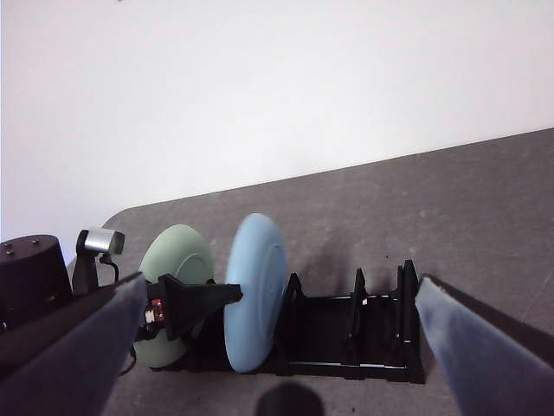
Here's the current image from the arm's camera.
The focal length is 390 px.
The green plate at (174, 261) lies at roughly 20.2 in from the camera.
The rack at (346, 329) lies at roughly 17.7 in from the camera.
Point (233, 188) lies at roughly 39.2 in from the camera.
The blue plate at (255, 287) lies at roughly 17.4 in from the camera.
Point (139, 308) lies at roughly 4.7 in from the camera.
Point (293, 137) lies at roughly 34.1 in from the camera.
